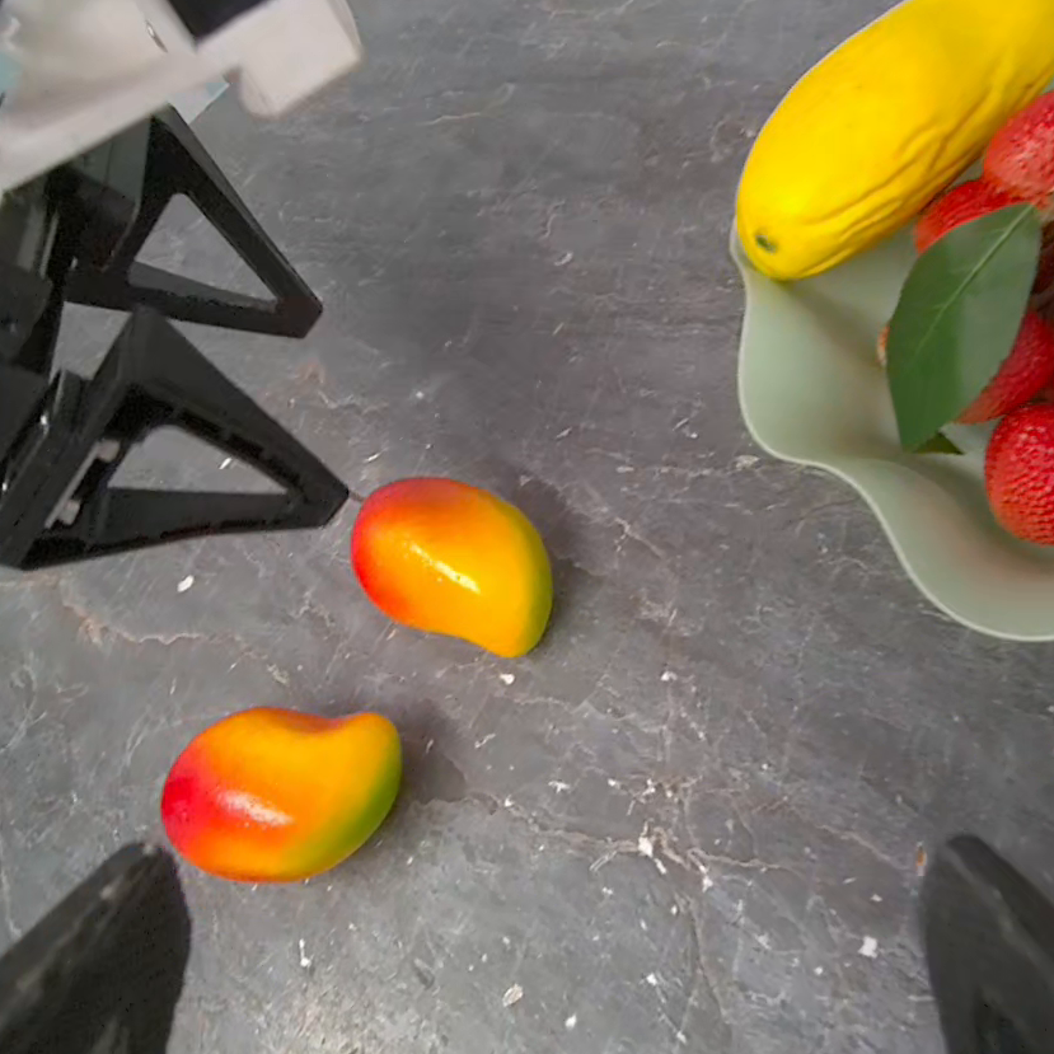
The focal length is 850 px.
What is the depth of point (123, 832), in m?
0.331
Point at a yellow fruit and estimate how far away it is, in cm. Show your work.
Location: (890, 117)
Edge pixels: (845, 41), (962, 169)
Span in pixels = sqrt((962 - 845)**2 + (169 - 41)**2) = 173 px
Physical span ~ 5.2 cm
Depth = focal length * physical span / span in pixels = 850 * 5.2 / 173 = 25.5 cm
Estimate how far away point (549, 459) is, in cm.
35.3
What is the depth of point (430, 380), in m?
0.403
